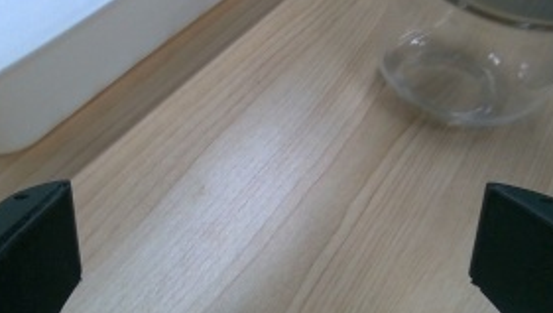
How far does the point at (264, 262) lie from the point of view of this shot? No need to be exact. Approximately 16 centimeters
Could you estimate how far the point at (211, 294) is from the camera? No need to be exact. Approximately 16 centimeters
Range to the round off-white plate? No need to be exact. I can't answer that: there isn't a round off-white plate in the photo.
